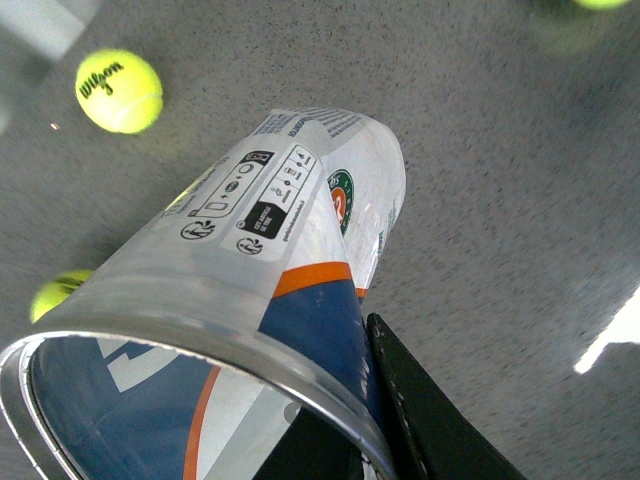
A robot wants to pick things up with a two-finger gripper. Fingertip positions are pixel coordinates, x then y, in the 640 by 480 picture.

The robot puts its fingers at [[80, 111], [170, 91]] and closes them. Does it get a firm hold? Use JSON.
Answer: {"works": true}

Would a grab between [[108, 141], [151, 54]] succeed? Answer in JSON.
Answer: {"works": true}

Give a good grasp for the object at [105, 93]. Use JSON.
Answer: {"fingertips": [[92, 134], [157, 56]]}

